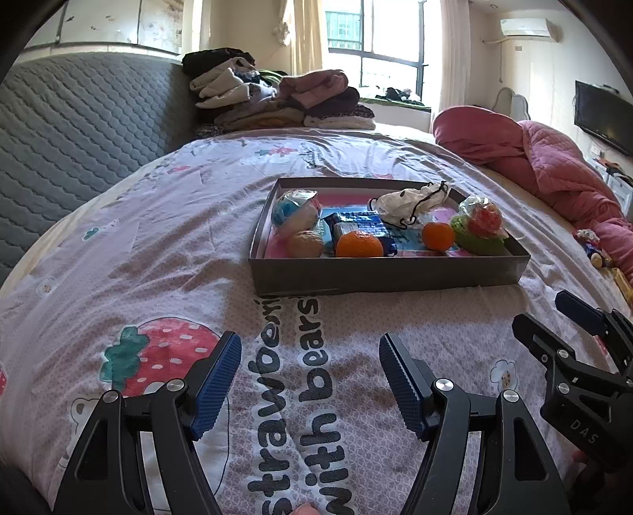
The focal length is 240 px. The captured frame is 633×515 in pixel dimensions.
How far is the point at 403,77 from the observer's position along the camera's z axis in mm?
2500

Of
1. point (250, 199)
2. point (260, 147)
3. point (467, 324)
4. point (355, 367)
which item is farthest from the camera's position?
point (260, 147)

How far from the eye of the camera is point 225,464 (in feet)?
0.308

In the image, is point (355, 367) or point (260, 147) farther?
point (260, 147)

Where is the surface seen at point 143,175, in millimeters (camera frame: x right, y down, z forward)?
(-475, -270, 526)

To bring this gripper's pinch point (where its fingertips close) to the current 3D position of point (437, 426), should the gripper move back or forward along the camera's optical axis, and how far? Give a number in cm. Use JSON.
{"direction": "back", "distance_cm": 7.3}

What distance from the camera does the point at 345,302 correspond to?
0.195 meters

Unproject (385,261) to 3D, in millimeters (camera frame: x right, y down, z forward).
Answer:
(58, -8, 188)

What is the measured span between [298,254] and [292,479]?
0.581 feet

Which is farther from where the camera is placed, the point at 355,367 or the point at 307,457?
the point at 355,367

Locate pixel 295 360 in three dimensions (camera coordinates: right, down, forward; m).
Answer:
(-0.011, 0.057, 0.152)

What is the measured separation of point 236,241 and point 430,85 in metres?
3.604

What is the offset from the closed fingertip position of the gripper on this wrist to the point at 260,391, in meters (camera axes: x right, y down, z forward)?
(-0.031, 0.037, 0.002)

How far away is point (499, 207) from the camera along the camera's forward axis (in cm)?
38.2

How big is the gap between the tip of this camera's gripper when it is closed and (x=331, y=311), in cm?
6.0

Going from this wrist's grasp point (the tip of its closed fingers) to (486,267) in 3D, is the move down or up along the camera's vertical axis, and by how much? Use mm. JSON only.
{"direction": "up", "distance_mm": 39}

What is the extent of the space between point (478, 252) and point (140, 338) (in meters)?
0.347

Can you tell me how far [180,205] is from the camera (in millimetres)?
350

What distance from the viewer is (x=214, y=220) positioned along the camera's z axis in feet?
0.981

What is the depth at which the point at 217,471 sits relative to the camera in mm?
90

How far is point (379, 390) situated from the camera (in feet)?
0.439

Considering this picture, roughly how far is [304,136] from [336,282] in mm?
728

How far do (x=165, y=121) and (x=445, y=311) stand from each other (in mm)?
1224

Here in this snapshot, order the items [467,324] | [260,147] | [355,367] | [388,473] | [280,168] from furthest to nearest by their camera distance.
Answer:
[260,147]
[280,168]
[467,324]
[355,367]
[388,473]

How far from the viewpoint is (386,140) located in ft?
2.501

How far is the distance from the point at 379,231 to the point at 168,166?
62.0 cm

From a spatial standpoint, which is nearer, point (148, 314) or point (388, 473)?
point (388, 473)
